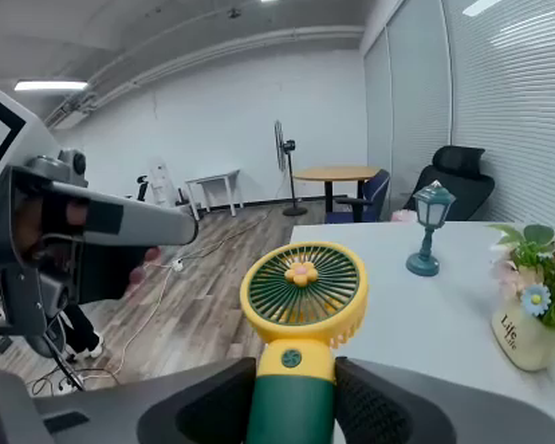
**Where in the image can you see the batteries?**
Not found.

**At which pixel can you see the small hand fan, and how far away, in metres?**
(292, 364), 0.08 m

